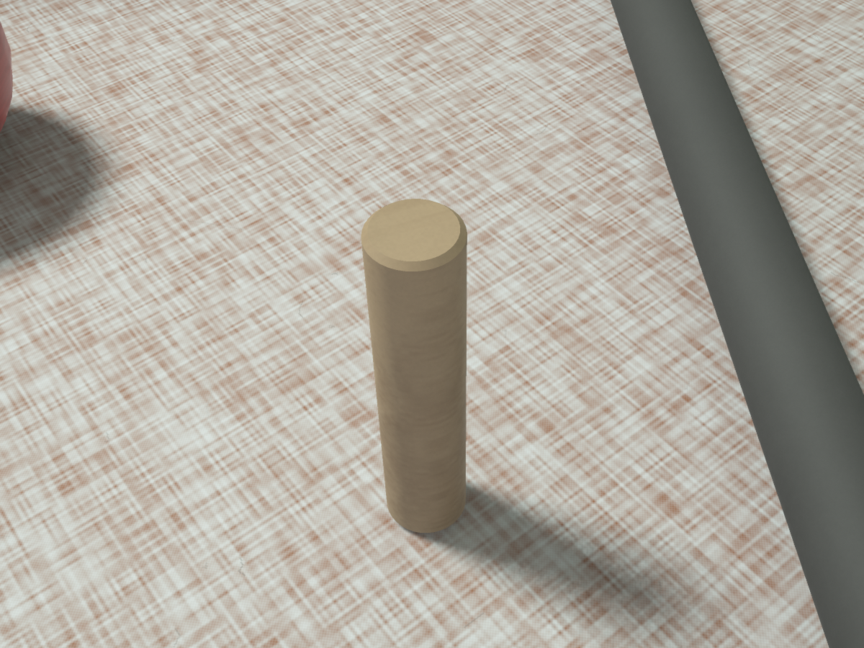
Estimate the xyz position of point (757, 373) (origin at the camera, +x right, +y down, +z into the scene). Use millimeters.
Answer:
(75, 11, 238)

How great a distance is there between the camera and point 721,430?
251mm

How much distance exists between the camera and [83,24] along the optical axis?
38.2 centimetres

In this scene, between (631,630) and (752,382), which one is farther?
(752,382)

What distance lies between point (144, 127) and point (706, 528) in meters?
0.219

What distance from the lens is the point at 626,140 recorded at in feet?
1.077

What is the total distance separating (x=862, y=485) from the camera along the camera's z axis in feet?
0.687

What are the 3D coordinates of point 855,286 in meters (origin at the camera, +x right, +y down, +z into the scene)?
(0.116, -0.010, 0.282)

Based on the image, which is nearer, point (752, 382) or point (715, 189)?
point (752, 382)

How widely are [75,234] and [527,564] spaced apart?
167 millimetres

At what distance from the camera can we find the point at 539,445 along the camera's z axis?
24.9cm

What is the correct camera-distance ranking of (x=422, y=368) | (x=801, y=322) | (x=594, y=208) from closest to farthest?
(x=422, y=368) < (x=801, y=322) < (x=594, y=208)

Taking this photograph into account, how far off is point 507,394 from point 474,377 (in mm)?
10

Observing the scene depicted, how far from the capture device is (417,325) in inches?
7.12

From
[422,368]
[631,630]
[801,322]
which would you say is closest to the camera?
[422,368]

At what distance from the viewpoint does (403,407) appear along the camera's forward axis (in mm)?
199

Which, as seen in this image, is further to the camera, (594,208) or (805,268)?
(594,208)

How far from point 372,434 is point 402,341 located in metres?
0.072

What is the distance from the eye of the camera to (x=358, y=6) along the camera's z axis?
1.267 feet

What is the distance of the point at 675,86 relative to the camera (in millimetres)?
307

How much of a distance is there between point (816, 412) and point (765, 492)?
0.026 m

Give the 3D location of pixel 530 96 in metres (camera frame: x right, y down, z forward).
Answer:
(0.033, -0.076, 0.346)

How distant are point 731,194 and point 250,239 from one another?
13.5cm
